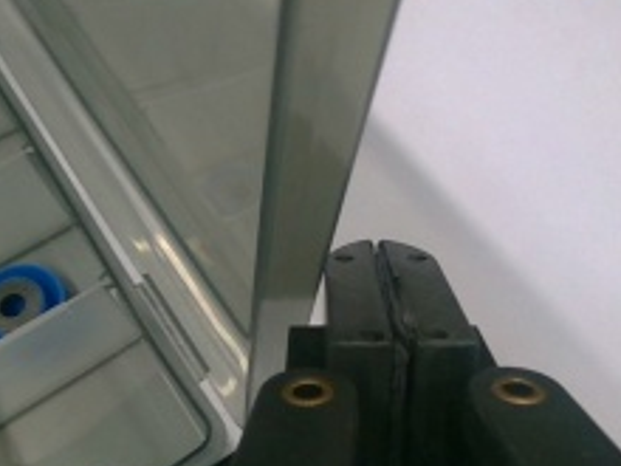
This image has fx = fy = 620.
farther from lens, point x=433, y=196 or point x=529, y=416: point x=433, y=196
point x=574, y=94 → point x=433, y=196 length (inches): 3
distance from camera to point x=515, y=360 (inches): 7
